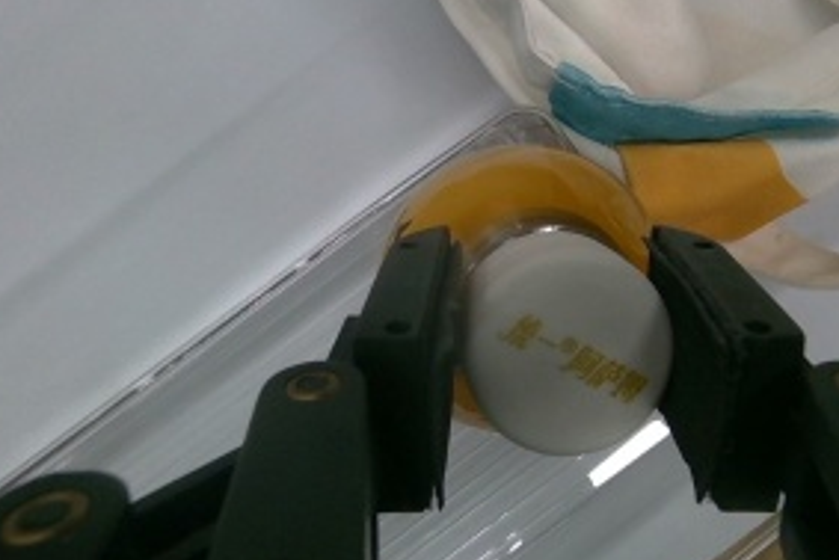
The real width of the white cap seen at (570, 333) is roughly 2.9 centimeters.
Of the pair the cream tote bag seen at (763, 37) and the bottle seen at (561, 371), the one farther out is the cream tote bag.
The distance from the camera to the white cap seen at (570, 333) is 9.0 centimeters.
